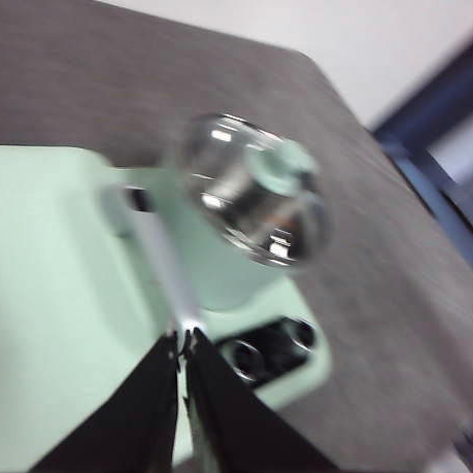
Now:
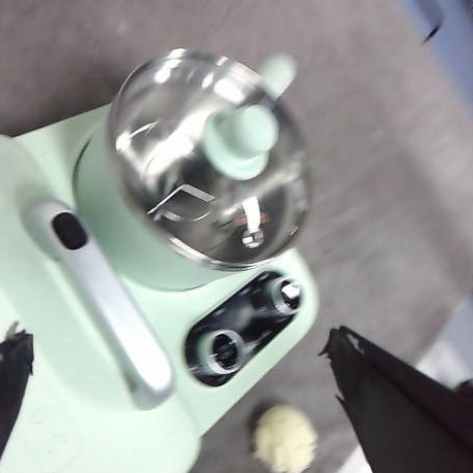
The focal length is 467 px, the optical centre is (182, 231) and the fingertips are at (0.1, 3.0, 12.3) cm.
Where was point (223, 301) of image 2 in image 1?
[248, 330]
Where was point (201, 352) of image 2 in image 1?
[225, 358]
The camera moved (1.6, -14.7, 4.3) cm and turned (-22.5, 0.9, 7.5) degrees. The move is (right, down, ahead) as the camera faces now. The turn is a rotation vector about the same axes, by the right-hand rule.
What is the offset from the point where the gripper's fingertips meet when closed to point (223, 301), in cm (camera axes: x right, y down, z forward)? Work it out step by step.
In image 1: (248, 330)
Lens distortion: small
Corrected for the turn = (248, 330) rotated by (22.5, -0.9, -7.5) degrees = (241, 136)
Shift in y = 136 - 301 = -165 px
Pixels from centre = 136 - 231 = -95 px
Depth = (focal length * move down - pixels from centre * move ahead) / shift = (467 * (-14.7) - (-95) * 4.3) / (-165) = (-6864.9 - (-408.5)) / (-165) = -6456.4 / (-165) = 39.1 cm
Right of the camera = (x - centre x) * depth / focal length = (223 - 182) * 39.1 / 467 = 3.4 cm
Down from the camera = (y - centre y) * depth / focal length = (301 - 231) * 39.1 / 467 = 5.9 cm
From the fingertips = (right, down, depth) - fingertips = (3.4, 5.9, 39.1) - (0.1, 3.0, 12.3) = (3.3, 2.9, 26.8) cm
Between the fingers? no
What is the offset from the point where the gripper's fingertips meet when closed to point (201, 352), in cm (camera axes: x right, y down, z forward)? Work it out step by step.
In image 1: (225, 358)
Lens distortion: small
Corrected for the turn = (225, 358) rotated by (22.5, -0.9, -7.5) degrees = (220, 166)
Shift in y = 166 - 352 = -186 px
Pixels from centre = 166 - 231 = -65 px
Depth = (focal length * move down - pixels from centre * move ahead) / shift = (467 * (-14.7) - (-65) * 4.3) / (-186) = (-6864.9 - (-279.5)) / (-186) = -6585.4 / (-186) = 35.4 cm
Right of the camera = (x - centre x) * depth / focal length = (201 - 182) * 35.4 / 467 = 1.4 cm
Down from the camera = (y - centre y) * depth / focal length = (352 - 231) * 35.4 / 467 = 9.2 cm
From the fingertips = (right, down, depth) - fingertips = (1.4, 9.2, 35.4) - (0.1, 3.0, 12.3) = (1.3, 6.2, 23.1) cm
Between the fingers? no
